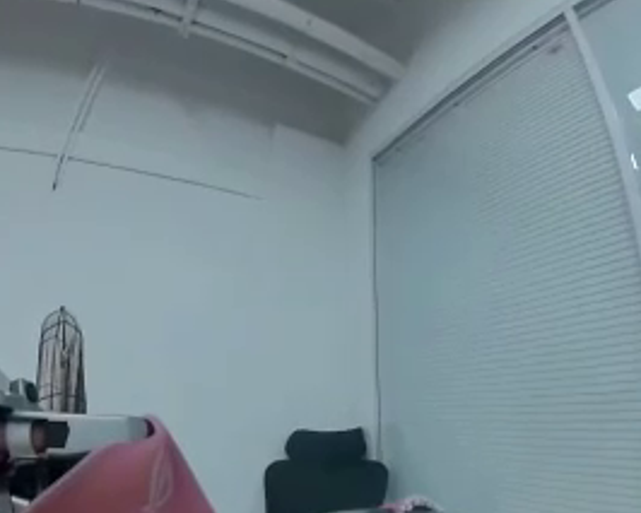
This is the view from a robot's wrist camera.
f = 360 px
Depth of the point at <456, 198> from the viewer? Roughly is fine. about 127 centimeters
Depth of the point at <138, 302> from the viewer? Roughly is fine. about 145 centimeters
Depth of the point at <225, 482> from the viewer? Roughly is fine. about 133 centimeters
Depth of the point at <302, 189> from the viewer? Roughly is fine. about 195 centimeters
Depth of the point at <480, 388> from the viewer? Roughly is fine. about 98 centimeters
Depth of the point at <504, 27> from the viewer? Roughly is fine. about 120 centimeters
